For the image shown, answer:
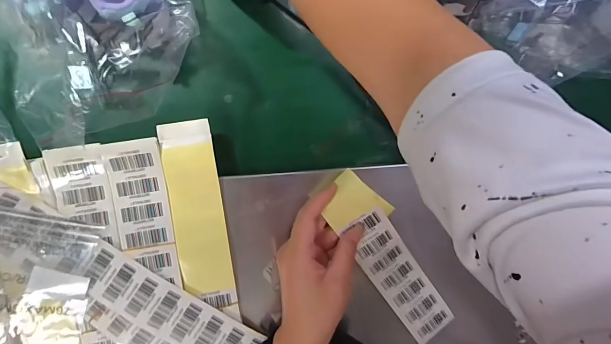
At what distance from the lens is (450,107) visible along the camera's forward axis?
0.188m

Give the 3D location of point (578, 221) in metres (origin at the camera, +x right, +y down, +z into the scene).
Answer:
(0.119, 0.021, 0.156)

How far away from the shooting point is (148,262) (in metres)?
0.340

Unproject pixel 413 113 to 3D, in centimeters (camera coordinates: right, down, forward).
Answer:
(6.4, -3.6, 20.7)

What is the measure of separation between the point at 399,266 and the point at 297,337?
5.08 inches

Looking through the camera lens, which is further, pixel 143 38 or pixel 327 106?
pixel 327 106

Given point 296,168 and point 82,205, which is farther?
point 296,168

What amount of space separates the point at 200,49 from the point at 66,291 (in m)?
0.275

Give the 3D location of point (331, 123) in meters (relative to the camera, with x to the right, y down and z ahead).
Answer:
(0.029, -0.056, 0.392)

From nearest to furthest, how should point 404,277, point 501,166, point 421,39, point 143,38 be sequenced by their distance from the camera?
point 501,166, point 421,39, point 143,38, point 404,277

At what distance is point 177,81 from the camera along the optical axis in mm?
360

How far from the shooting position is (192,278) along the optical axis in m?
0.352

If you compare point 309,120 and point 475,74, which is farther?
point 309,120

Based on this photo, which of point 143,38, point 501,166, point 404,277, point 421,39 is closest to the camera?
point 501,166

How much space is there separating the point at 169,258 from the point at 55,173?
13.4 centimetres

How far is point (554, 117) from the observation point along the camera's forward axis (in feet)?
0.567

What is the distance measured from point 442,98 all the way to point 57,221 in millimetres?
349

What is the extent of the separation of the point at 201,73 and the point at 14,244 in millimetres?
242

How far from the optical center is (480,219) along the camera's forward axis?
0.588ft

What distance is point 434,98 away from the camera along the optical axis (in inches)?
7.66

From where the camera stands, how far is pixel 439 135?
0.633 feet

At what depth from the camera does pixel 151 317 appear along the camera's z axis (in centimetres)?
34.0

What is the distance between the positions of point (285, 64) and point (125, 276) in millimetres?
273
